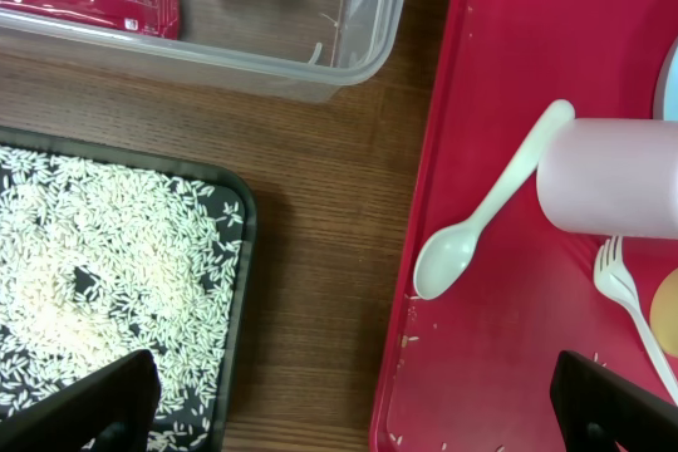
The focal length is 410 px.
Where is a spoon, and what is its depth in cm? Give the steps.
Position in the image: (448, 250)
Edge pixels: (417, 293), (563, 99)
Apparent span = √((563 − 417)² + (293 − 99)²) = 243 px
True span ≈ 15.8 cm
Distance = focal length × true span ÷ apparent span = 410 × 15.8 ÷ 243 = 26.7 cm
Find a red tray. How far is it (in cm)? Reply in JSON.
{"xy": [531, 50], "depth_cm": 26.5}
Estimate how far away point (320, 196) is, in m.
0.25
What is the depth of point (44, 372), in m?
0.23
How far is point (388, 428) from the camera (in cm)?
27.2
